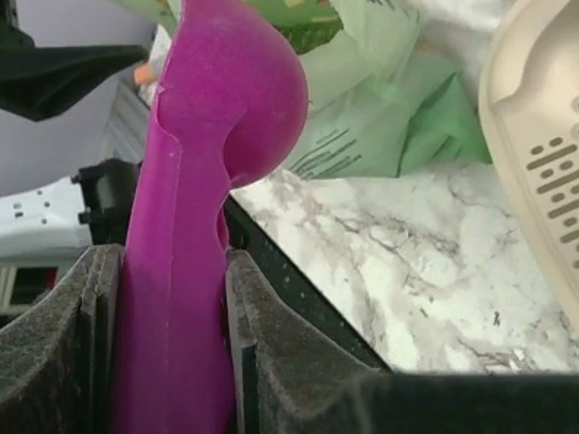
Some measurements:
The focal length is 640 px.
Give me the range from the camera to the spot at pixel column 78, row 120. Measure in centimeters.
=> 90.6
Distance of the spot at pixel column 500, row 298 from camera < 70 cm?
=> Yes
Camera-to-spot at pixel column 486, row 211 range? Measure in centimeters.
=> 46.5
Find the distance between the spot at pixel column 486, row 211 and the spot at pixel column 278, row 278. Measure in centimeters.
=> 23.5
